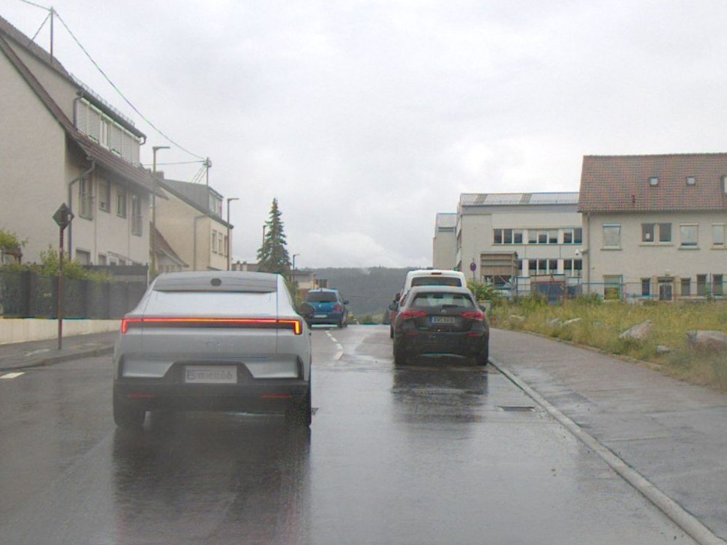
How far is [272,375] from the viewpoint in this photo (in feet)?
37.3

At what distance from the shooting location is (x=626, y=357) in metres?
22.2

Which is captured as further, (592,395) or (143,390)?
(592,395)

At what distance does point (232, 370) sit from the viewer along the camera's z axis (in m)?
11.3

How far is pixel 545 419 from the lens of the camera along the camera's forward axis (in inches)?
547

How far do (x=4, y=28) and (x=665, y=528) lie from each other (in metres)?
48.9

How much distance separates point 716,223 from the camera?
7645 cm

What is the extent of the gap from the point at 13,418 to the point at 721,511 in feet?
26.6

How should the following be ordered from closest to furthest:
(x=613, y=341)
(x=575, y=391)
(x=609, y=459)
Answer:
(x=609, y=459), (x=575, y=391), (x=613, y=341)

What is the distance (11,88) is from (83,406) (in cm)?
3767

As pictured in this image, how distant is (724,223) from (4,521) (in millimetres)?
73250

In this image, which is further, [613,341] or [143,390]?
[613,341]

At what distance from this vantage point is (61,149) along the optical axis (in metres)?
46.2

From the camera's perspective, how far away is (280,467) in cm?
1132

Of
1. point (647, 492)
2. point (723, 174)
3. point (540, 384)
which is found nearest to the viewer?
point (647, 492)

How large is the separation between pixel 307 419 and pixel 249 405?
1.96 ft

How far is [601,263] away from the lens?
256ft

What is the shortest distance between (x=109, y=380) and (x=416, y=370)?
1158cm

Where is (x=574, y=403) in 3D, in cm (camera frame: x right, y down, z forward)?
(260, 154, 1484)

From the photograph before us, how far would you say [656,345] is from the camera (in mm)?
21659

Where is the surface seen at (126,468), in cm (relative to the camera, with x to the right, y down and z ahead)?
(-218, 171, 1123)

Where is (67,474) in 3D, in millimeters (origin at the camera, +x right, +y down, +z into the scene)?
(-2231, 1459, 9248)

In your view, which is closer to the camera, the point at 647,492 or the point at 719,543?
the point at 719,543
